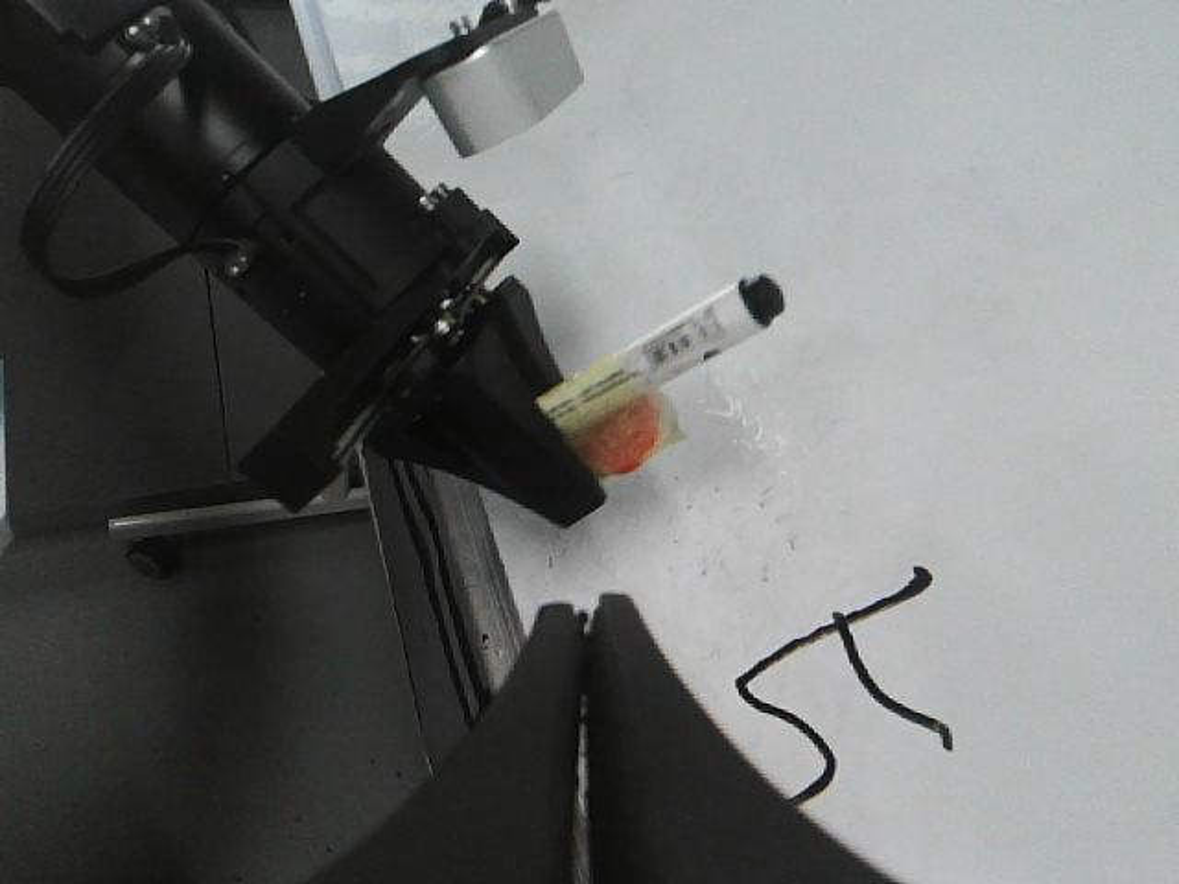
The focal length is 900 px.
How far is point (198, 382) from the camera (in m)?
1.317
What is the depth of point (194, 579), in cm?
128.7
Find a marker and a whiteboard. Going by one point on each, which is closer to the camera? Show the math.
Marker: at (747, 304), depth ≈ 25.7 cm
Whiteboard: at (947, 174), depth ≈ 33.1 cm
Compare the depths: 25.7 < 33.1
Closer to the camera: marker
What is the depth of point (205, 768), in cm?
115.1
